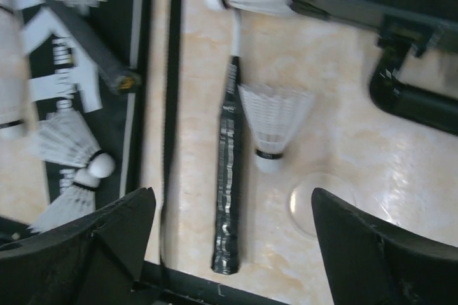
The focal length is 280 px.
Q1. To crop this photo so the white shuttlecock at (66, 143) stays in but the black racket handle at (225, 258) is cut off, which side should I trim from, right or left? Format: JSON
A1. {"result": "right"}

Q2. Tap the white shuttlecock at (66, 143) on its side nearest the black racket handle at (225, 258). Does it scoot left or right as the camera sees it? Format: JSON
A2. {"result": "left"}

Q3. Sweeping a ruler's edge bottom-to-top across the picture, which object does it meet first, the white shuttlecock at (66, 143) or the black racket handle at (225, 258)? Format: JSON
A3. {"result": "the black racket handle"}

